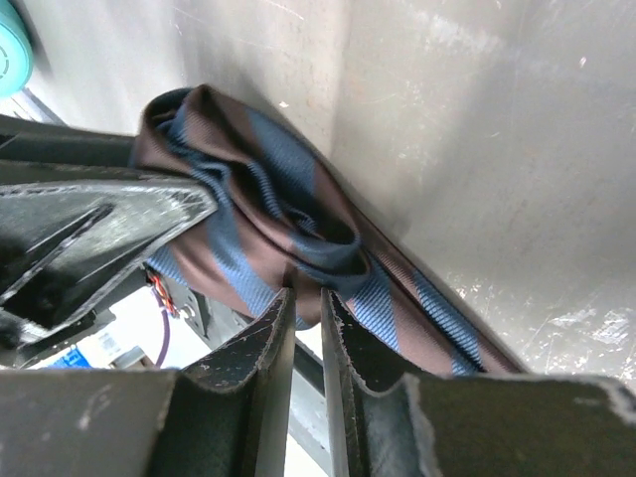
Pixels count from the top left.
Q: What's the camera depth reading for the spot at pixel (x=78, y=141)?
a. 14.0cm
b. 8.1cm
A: a. 14.0cm
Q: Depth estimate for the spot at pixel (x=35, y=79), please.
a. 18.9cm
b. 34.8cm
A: b. 34.8cm
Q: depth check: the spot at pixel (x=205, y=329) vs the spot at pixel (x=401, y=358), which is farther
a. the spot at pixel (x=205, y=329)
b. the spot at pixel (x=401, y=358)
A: a. the spot at pixel (x=205, y=329)
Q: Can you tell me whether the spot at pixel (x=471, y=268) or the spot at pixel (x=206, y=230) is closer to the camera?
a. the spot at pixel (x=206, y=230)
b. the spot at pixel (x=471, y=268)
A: b. the spot at pixel (x=471, y=268)
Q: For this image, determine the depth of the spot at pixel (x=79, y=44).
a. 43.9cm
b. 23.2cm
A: b. 23.2cm
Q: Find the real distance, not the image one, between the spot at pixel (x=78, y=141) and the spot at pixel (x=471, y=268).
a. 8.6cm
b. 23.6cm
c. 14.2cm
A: c. 14.2cm
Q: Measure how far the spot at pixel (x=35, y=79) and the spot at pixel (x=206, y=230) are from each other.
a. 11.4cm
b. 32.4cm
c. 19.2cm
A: b. 32.4cm
